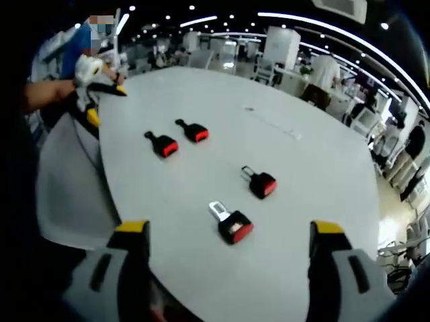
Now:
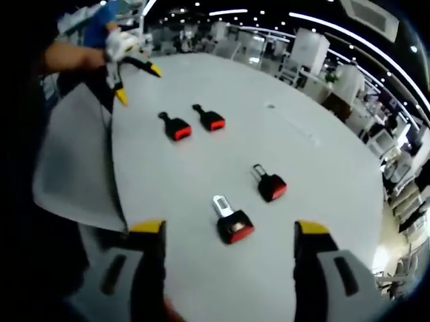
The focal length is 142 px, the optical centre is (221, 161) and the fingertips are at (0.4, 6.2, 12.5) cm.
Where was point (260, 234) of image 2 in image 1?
[259, 230]
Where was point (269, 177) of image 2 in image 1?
[258, 176]
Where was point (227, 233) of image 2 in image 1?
[229, 234]
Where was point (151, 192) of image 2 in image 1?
[150, 208]
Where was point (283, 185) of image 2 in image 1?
[273, 181]
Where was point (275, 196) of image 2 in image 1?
[267, 192]
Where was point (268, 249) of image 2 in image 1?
[270, 242]
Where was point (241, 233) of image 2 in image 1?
[241, 232]
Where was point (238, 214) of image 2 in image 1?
[235, 215]
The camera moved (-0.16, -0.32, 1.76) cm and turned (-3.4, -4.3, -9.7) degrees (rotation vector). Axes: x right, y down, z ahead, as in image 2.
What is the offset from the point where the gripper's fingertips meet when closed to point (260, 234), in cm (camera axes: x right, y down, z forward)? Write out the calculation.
In image 1: (259, 230)
Lens distortion: too large to triangulate
Estimated depth ≈ 23.0 cm
Right of the camera ≈ 7.2 cm
Down from the camera ≈ 13.4 cm
From the fingertips = (right, down, depth) - fingertips = (7.2, 13.4, 23.0) - (0.4, 6.2, 12.5) = (6.8, 7.2, 10.5) cm
Between the fingers? no
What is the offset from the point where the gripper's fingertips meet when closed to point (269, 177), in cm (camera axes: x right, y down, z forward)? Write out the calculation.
In image 1: (258, 176)
Lens distortion: small
Without the rotation = (258, 176) rotated by (3.4, 4.3, 9.7) degrees = (267, 175)
Shift in x = 267 - 269 = -2 px, too small to triangulate
Estimated depth ≈ 28.6 cm
Right of the camera ≈ 10.1 cm
Down from the camera ≈ 3.3 cm
From the fingertips = (right, down, depth) - fingertips = (10.1, 3.3, 28.6) - (0.4, 6.2, 12.5) = (9.7, -2.9, 16.1) cm
Between the fingers? no
